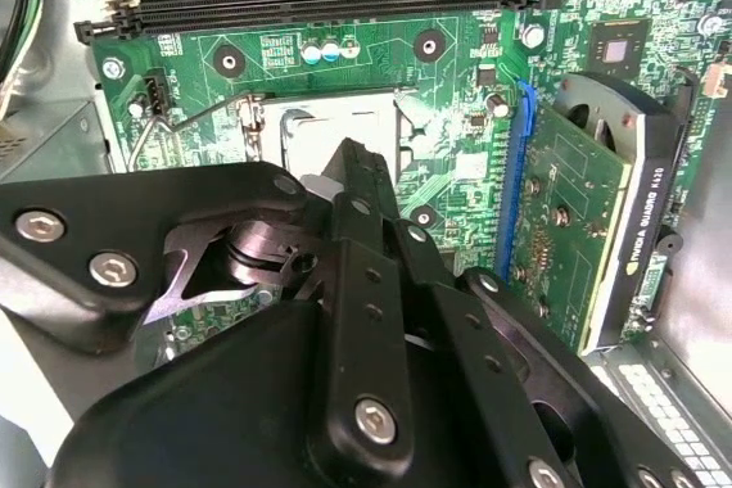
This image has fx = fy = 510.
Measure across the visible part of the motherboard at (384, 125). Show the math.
True span ~ 25.3 cm
Edges: (103, 125), (710, 125)
Apparent span = 710 - 103 = 607 px
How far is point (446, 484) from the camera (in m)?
0.067
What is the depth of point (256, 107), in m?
0.197
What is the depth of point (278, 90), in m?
0.197
